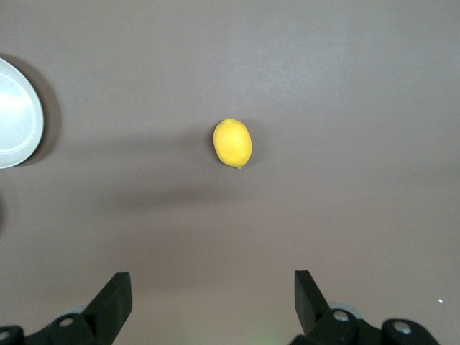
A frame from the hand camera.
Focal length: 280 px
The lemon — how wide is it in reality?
0.061 m
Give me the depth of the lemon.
0.443 m
